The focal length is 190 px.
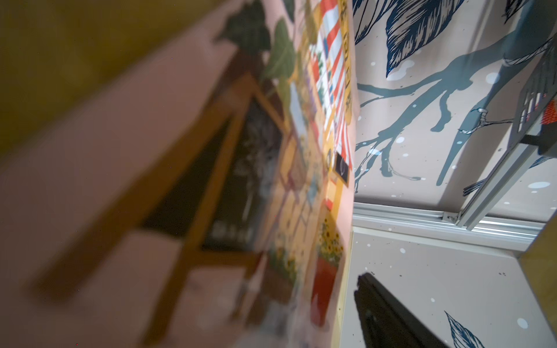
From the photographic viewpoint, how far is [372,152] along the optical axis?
51.4 centimetres

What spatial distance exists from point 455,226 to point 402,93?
396mm

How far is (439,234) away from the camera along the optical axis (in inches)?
21.61

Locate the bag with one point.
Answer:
(211,181)

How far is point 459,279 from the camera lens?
19.01 inches

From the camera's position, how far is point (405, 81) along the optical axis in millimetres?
358

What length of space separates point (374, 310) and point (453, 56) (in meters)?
0.401

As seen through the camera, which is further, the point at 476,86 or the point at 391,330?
the point at 476,86

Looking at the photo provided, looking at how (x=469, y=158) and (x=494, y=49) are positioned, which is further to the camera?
(x=469, y=158)

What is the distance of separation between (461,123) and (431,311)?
41.2 cm

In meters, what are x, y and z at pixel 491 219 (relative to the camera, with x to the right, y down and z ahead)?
(0.553, 0.118, 0.497)

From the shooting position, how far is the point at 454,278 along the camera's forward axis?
1.599 ft

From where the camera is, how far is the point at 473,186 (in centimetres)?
48.1

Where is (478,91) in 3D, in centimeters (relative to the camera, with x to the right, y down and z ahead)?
(34.9, -12.6, 33.3)

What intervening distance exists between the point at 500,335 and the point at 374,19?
0.644m

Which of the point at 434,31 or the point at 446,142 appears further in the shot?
the point at 446,142

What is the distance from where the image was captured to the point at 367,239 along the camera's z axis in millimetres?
605

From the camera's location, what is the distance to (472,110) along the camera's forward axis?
36.0 centimetres
